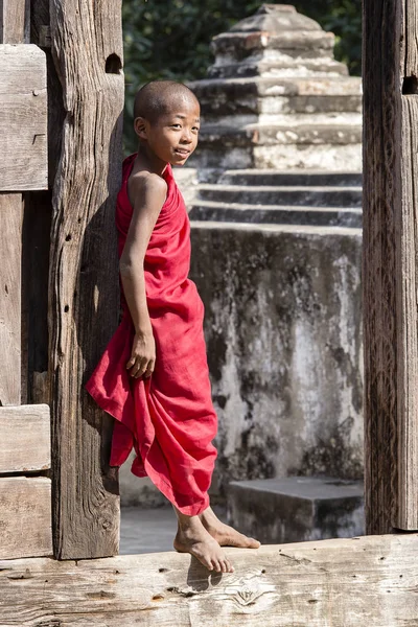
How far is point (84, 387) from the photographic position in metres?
7.22

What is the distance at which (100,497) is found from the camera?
730cm

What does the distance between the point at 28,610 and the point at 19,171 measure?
1.26 meters

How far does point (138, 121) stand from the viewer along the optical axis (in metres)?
7.26

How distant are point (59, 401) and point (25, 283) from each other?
0.37 meters

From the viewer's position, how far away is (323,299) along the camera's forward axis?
12900 millimetres

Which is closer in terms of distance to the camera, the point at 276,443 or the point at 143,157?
the point at 143,157

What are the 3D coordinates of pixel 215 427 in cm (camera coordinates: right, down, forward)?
(2, 34, 747)

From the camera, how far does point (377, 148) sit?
8057mm

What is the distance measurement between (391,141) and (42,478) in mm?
1651

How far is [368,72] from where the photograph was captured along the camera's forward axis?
8.08m

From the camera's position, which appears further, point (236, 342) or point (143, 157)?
point (236, 342)

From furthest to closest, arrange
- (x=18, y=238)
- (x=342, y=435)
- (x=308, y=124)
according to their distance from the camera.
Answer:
(x=308, y=124) → (x=342, y=435) → (x=18, y=238)

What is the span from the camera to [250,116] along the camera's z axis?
626 inches

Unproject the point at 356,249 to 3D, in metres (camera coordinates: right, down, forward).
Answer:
(0.74, -0.32, 12.46)

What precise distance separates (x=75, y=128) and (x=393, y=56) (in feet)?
4.13

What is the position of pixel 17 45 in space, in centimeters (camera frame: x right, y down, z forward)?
(-54, -76, 705)

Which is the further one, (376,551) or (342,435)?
(342,435)

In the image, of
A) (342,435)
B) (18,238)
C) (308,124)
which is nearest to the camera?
(18,238)

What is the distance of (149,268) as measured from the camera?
282 inches

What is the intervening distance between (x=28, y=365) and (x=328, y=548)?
1130mm

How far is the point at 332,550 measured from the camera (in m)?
7.71

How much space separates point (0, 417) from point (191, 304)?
0.68 metres
